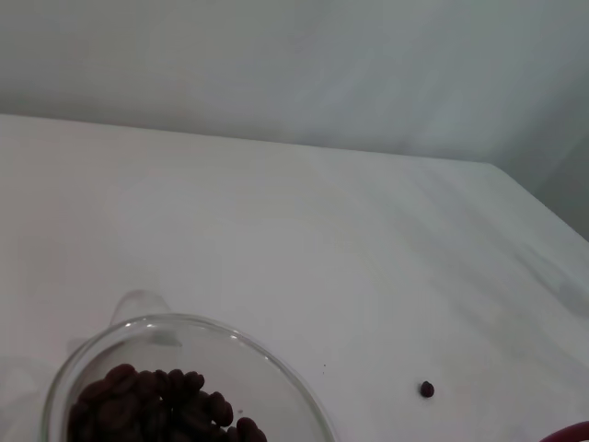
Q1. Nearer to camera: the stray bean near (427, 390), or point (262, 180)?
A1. the stray bean near (427, 390)

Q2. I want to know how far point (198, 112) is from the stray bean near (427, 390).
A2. Somewhere around 27.9 centimeters.

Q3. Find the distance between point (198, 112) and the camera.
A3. Maybe 46.6 centimeters.

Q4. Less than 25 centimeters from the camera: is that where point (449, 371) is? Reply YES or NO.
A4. NO

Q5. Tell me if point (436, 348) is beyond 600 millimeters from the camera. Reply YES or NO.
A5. NO

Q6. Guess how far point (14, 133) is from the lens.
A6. 35.2 centimeters, roughly.

